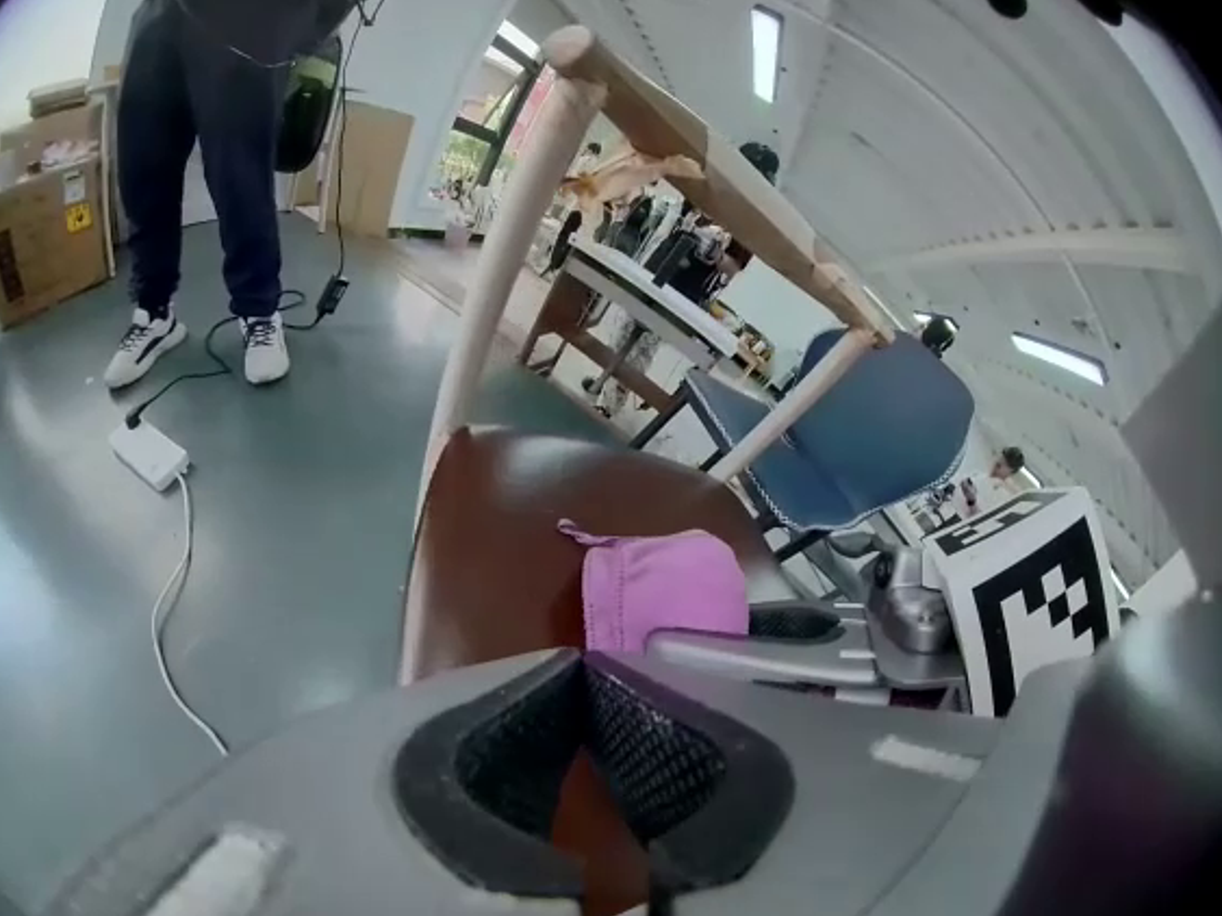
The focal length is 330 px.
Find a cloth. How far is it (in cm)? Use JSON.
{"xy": [656, 589], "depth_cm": 15.9}
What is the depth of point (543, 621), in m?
0.18
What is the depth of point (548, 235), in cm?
290.8
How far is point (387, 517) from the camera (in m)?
0.58
